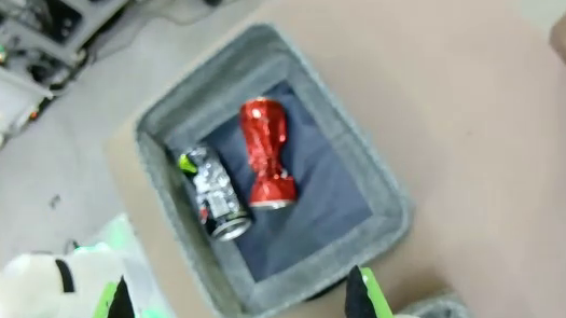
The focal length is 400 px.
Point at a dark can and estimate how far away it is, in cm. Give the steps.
Location: (224, 218)
Edges: (190, 150), (234, 238)
Span in pixels = √((234 - 190)² + (238 - 150)²) = 98 px
Physical span ≈ 12.1 cm
Distance from the camera = focal length · physical span / span in pixels = 400 · 12.1 / 98 = 49.4 cm
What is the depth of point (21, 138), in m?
1.898
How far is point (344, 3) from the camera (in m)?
0.480
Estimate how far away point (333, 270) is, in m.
0.393
